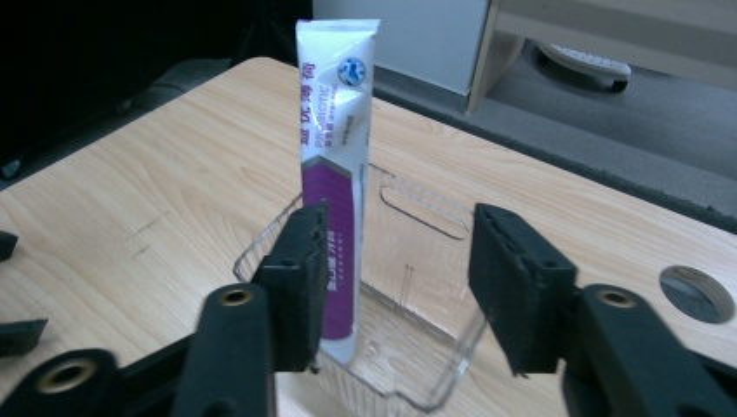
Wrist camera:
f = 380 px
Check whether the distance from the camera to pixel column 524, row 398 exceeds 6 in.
Yep
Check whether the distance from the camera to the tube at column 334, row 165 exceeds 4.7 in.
Yep
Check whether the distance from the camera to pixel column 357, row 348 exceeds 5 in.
Yep
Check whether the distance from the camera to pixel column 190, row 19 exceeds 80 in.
Nope
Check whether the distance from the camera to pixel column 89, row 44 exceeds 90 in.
Nope
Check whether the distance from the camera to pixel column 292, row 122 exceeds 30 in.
Nope
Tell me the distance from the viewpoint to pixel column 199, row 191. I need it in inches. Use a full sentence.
From the look of it, pixel column 199, row 191 is 14.0 in from the camera.
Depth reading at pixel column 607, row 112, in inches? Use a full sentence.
The camera sees pixel column 607, row 112 at a depth of 58.0 in.
